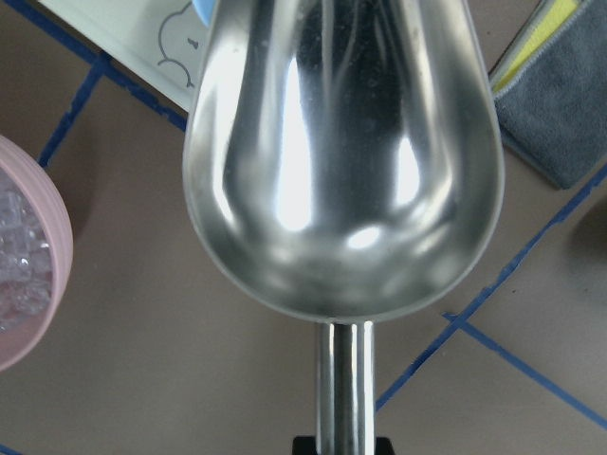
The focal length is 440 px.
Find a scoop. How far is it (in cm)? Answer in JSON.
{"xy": [344, 166], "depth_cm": 13.9}
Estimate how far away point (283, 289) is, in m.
0.133
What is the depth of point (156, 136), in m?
0.363
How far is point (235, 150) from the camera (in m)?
0.140
